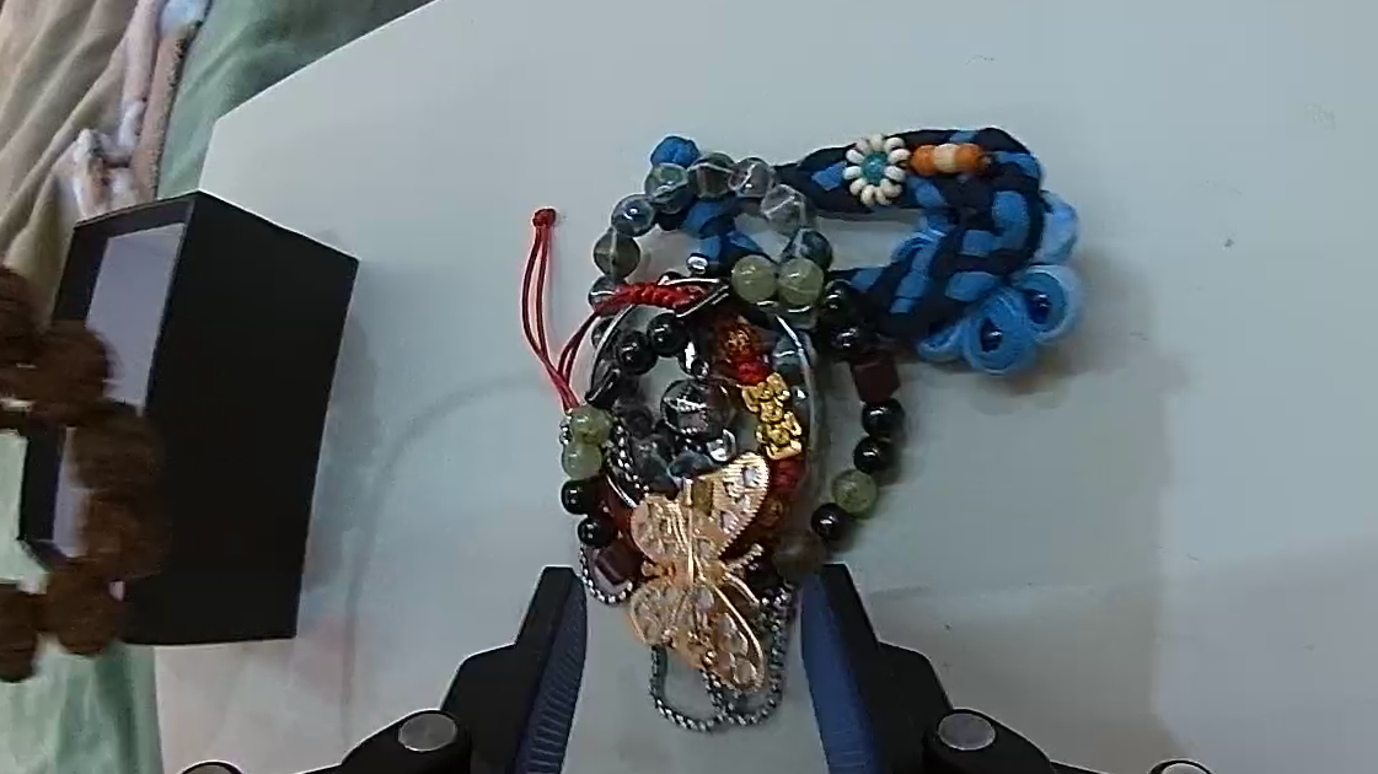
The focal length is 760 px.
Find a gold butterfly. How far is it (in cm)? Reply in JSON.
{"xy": [692, 602], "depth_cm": 13.3}
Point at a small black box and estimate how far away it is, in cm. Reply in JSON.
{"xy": [221, 313], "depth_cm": 16.4}
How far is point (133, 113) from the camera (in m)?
0.302
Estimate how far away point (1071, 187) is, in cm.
12.8
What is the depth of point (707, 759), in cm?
14.0
